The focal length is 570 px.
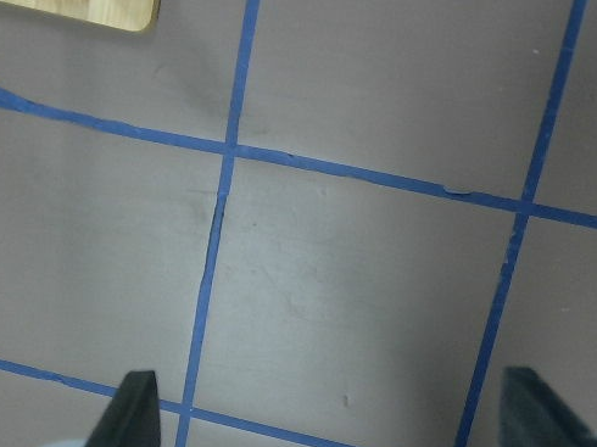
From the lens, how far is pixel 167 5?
457 mm

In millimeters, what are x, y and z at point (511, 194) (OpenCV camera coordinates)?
(166, -23, 450)

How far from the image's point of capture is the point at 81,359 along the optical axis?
0.511 meters

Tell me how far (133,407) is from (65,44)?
1.396 feet

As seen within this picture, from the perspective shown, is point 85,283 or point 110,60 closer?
point 110,60

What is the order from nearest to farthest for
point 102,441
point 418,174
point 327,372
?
point 102,441 → point 418,174 → point 327,372

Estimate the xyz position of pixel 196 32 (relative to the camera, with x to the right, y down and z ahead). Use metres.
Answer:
(-0.081, -0.152, 0.458)

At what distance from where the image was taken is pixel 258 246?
478 millimetres

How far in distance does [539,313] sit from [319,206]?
19.7 centimetres

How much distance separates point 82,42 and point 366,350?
34.8 centimetres

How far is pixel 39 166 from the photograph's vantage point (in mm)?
488

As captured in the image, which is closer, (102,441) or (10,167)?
(102,441)

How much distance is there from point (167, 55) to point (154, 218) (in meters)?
0.134

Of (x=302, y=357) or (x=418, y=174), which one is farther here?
(x=302, y=357)

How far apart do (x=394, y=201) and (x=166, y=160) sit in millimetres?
191

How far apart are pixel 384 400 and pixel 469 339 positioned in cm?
8.9

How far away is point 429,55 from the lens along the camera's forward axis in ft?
1.450

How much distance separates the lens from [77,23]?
1.530 ft

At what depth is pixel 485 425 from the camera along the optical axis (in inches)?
18.89

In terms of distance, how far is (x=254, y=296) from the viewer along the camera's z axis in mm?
485

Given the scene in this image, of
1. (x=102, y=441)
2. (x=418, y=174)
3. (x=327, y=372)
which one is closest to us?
(x=102, y=441)

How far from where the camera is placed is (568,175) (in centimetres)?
44.3

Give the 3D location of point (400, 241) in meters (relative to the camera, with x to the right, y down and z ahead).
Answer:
(0.083, 0.015, 0.465)
